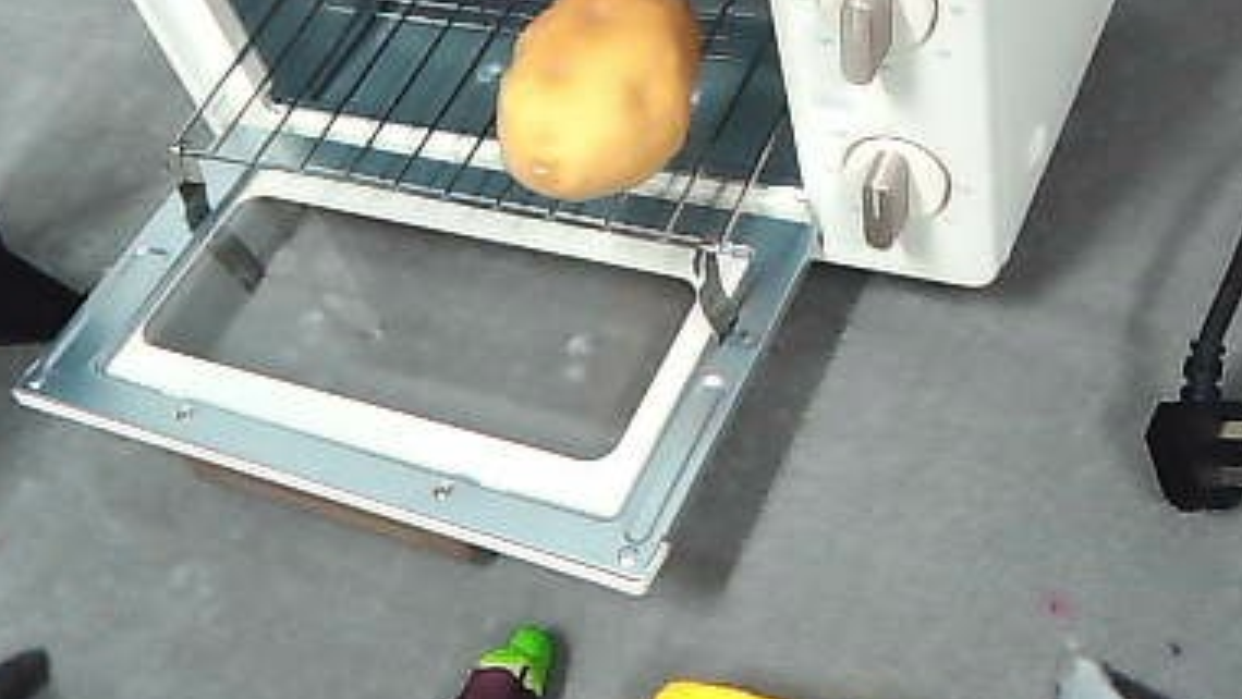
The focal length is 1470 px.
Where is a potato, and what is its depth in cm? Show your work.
Pixel: (596, 89)
Edges: (505, 72), (695, 106)
Apparent size = √((695 − 505)² + (106 − 72)²) = 193 px
Real size ≈ 6.6 cm
Distance = focal length × real size ÷ apparent size = 1470 × 6.6 ÷ 193 = 50.3 cm
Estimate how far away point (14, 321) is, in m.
0.632
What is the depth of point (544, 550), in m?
0.485
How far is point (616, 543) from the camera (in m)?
0.478
